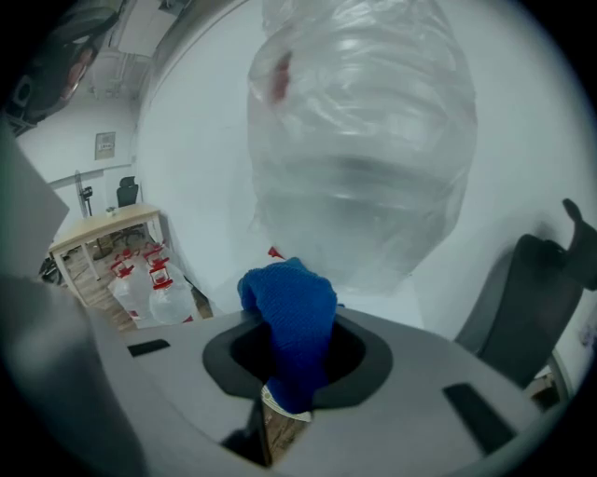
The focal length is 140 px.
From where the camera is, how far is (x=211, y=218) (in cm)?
61.9

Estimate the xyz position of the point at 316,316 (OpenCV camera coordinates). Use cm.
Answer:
(0.9, 4.2, 6.8)

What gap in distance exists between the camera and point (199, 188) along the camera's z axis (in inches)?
23.99

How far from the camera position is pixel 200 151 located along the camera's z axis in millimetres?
536

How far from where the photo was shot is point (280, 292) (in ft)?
0.238

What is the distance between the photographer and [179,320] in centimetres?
61.1

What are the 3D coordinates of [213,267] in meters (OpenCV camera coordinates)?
(-0.528, 0.193, 0.764)

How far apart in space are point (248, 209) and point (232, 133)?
0.956 ft

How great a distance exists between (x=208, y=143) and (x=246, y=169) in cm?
30.4

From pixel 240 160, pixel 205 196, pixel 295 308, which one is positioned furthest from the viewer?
pixel 205 196

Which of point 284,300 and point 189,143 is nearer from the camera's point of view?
point 284,300

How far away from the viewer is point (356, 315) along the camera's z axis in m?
0.079

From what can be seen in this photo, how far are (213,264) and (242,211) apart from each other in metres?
0.464

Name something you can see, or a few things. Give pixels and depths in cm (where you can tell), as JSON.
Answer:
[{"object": "wrapped bottle", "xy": [364, 141]}, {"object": "blue cloth", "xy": [291, 321], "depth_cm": 6.6}]

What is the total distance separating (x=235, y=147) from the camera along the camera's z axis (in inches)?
16.95

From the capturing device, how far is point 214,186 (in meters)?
0.546

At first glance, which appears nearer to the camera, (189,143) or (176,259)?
(189,143)

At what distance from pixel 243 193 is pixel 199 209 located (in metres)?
0.395
